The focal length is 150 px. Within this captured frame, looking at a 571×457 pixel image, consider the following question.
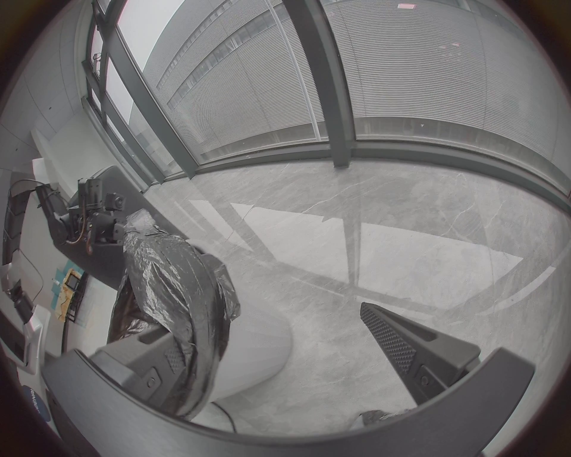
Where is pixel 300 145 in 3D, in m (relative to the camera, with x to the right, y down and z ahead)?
(0.081, -0.448, 0.758)

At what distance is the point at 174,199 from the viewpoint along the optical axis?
1216mm

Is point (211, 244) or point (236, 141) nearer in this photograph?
point (211, 244)

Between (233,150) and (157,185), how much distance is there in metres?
2.360

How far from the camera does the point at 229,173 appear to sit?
3.345ft

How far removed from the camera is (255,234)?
0.517 metres

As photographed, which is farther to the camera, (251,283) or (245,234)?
(245,234)

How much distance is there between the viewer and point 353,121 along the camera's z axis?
1.700 ft

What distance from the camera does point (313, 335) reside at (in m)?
0.271

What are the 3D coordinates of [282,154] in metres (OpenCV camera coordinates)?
(-0.016, -0.409, 0.788)

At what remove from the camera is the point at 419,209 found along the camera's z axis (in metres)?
0.339

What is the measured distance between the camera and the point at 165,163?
68.68 inches

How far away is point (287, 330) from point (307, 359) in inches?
2.83

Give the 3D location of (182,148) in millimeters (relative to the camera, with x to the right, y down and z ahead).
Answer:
(-986, -789, 1211)

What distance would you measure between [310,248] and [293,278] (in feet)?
0.299

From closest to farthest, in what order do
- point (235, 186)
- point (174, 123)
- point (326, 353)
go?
point (326, 353), point (235, 186), point (174, 123)

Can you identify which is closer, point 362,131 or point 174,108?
point 362,131

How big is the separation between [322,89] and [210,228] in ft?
2.295

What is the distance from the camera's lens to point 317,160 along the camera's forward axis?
2.267 ft

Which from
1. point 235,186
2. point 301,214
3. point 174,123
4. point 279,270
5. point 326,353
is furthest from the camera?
point 174,123

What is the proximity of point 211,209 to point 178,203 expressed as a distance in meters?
0.571

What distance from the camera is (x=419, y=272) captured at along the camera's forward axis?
10.15 inches

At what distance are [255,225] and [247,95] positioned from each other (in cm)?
69.5
